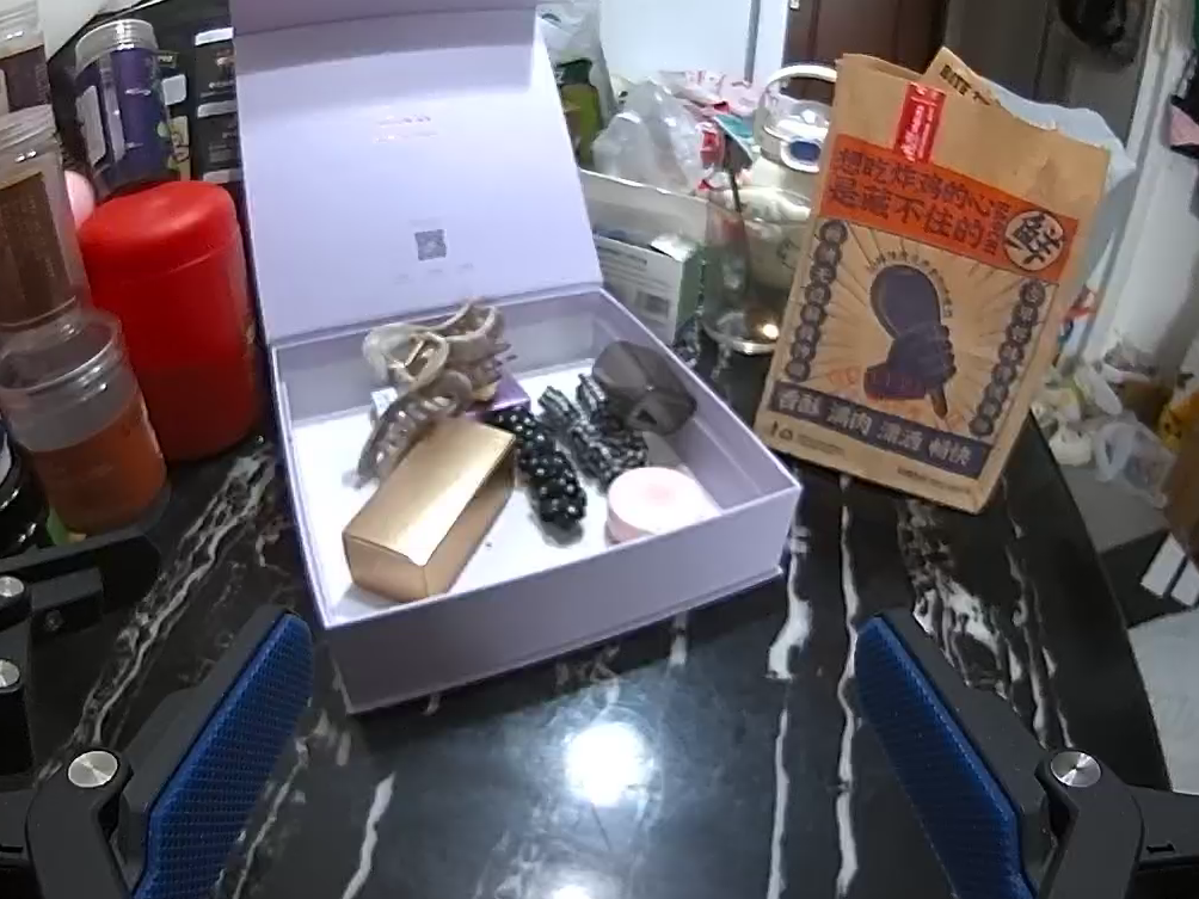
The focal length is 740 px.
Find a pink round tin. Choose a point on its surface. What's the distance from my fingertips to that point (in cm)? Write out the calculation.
Where the fingertips would meet: pixel (592, 607), depth: about 12.9 cm
Pink round tin: pixel (657, 503), depth: about 37.0 cm
Forward = object depth - fingertip depth = 37.0 - 12.9 = 24.1 cm
Right of the fingertips: about 3.5 cm
Down from the fingertips: about 1.3 cm
Total distance = sqrt(forward^2 + right^2 + down^2) = sqrt(24.1^2 + 3.5^2 + 1.3^2) = 24.4 cm
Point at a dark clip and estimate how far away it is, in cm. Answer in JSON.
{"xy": [644, 382], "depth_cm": 39.1}
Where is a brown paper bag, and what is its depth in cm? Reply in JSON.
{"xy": [935, 295], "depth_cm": 35.7}
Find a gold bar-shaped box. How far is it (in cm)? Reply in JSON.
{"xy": [428, 505], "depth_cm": 33.8}
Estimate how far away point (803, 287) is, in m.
0.385
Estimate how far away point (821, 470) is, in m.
0.436
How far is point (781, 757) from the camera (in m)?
0.276
